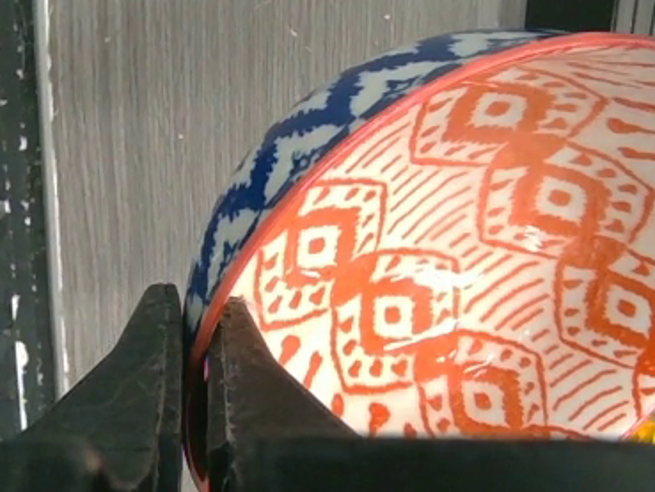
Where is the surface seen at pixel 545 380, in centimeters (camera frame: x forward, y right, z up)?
(19.2, 5.1, -3.2)

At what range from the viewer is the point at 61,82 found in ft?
0.95

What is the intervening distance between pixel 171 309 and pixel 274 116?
0.783 ft

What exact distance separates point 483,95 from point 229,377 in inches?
3.52

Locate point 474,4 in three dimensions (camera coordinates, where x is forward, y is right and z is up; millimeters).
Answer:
(415, 76, 128)

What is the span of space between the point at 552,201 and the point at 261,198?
90mm

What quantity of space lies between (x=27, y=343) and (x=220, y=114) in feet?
0.42

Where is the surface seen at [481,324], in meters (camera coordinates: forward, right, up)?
(0.197, 0.037, -0.019)

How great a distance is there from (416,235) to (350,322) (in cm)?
2.6

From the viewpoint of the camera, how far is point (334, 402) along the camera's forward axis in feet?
0.61

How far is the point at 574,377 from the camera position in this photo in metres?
0.19

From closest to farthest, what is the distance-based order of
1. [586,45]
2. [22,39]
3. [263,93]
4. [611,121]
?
1. [586,45]
2. [611,121]
3. [22,39]
4. [263,93]

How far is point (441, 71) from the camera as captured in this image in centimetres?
11.7

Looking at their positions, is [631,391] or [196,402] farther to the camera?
[631,391]

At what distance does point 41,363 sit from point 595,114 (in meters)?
0.25

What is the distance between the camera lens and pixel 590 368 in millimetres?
189

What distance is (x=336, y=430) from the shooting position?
82 millimetres

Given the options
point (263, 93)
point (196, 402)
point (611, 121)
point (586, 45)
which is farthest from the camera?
point (263, 93)

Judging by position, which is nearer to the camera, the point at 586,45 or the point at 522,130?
the point at 586,45

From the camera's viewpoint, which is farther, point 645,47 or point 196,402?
point 645,47

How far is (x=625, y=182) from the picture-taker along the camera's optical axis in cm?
17.1

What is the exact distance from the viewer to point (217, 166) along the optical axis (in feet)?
1.13

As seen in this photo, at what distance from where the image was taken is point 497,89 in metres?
0.16
